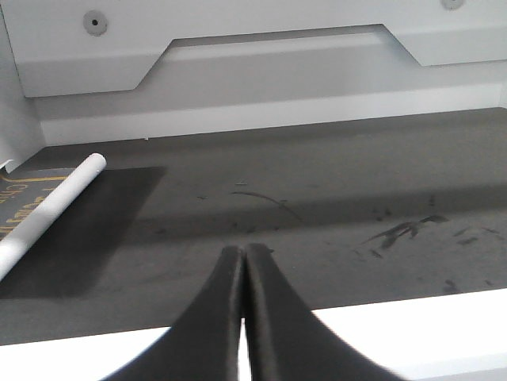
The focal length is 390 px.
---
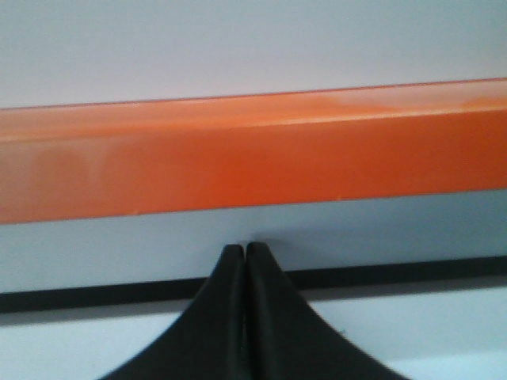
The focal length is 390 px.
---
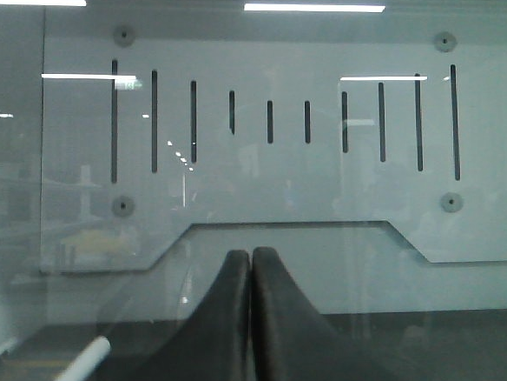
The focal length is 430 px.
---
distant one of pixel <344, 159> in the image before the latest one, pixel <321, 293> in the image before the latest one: pixel <321, 293> in the image before the latest one
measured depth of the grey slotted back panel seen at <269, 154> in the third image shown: 110.2 cm
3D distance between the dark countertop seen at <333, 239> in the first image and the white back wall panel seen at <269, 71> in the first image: 59.4 cm
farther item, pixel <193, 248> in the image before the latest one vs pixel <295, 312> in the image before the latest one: pixel <193, 248> in the image before the latest one
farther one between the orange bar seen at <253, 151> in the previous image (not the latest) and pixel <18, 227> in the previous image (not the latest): pixel <18, 227> in the previous image (not the latest)
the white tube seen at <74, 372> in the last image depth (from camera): 70.2 cm
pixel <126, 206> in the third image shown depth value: 107.7 cm
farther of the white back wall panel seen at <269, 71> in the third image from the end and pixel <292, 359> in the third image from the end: the white back wall panel seen at <269, 71> in the third image from the end
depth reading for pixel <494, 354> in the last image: 85.1 cm
